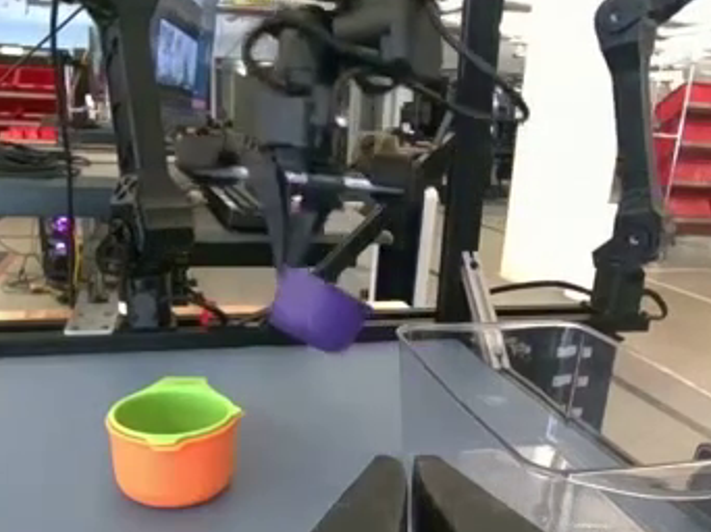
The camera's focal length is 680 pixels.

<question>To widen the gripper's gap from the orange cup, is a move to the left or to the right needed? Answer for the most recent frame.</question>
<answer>right</answer>
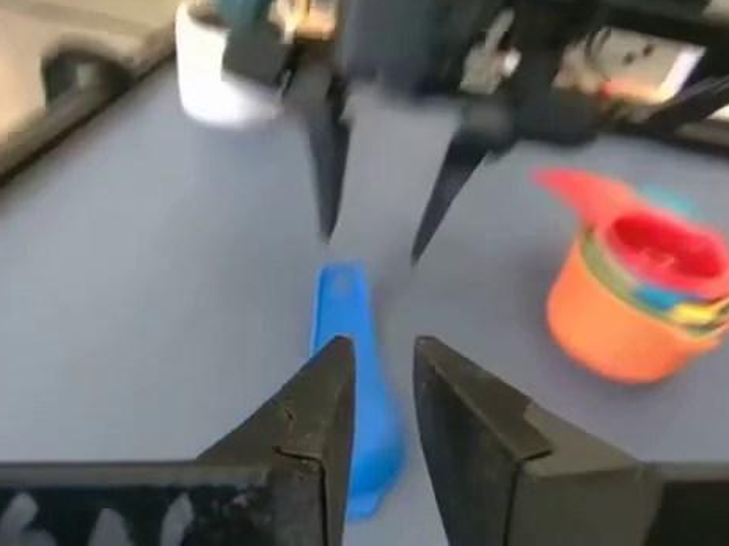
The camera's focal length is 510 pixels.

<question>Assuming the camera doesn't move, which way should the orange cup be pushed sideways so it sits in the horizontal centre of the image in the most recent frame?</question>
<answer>left</answer>
